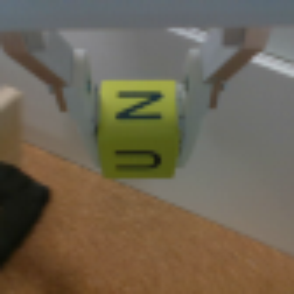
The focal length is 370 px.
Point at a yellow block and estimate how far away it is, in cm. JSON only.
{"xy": [138, 134], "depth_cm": 17.4}
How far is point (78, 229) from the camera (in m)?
0.408
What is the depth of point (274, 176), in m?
0.362
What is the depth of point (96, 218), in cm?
42.0
